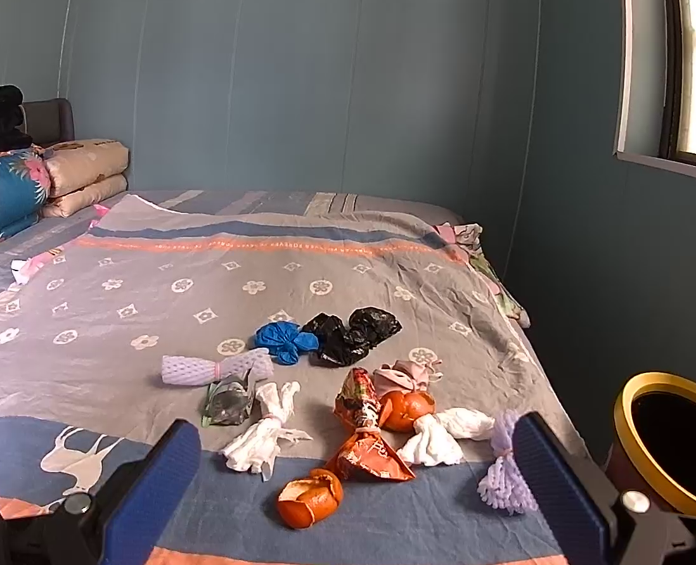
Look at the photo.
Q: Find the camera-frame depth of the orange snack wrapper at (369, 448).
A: about 347mm
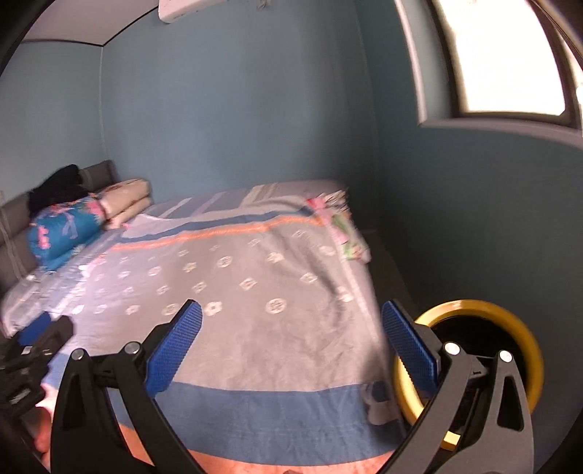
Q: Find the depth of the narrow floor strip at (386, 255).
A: about 1468mm
